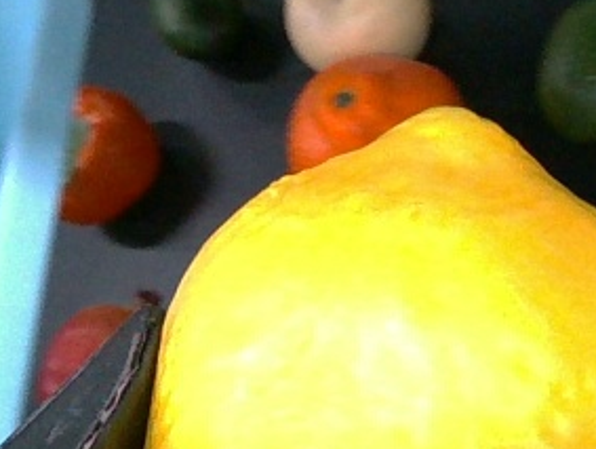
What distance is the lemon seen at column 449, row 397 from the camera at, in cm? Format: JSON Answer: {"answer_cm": 7}
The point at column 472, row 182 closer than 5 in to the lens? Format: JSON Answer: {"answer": true}
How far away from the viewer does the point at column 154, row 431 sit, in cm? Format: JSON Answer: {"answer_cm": 8}
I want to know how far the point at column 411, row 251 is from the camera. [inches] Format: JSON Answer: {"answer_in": 3}
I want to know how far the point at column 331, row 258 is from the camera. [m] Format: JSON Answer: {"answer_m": 0.07}
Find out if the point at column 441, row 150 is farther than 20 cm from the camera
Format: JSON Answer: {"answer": false}
